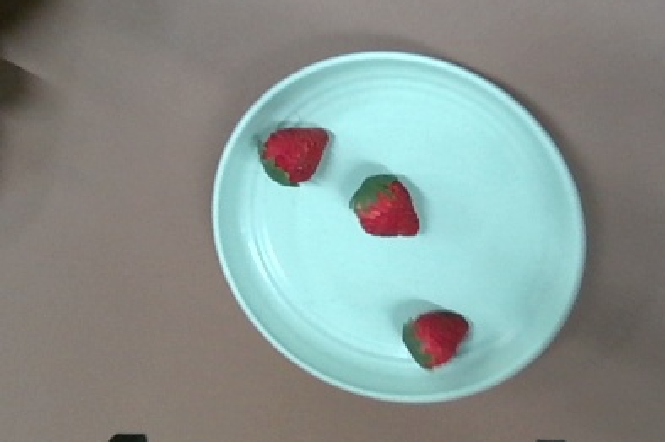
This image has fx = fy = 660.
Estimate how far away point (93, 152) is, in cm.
39.7
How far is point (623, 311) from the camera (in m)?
0.359
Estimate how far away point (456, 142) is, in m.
0.338
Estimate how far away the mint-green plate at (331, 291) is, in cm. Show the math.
True span: about 19.8 cm
Edge pixels: (215, 227), (583, 227)
Span in pixels = 583 - 215 = 368 px
Depth = focal length * true span / span in pixels = 660 * 19.8 / 368 = 35.5 cm
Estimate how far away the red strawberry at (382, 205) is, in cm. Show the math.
True span: about 3.1 cm
Edge pixels: (351, 205), (412, 205)
Span in pixels = 412 - 351 = 61 px
Depth = focal length * true span / span in pixels = 660 * 3.1 / 61 = 33.5 cm
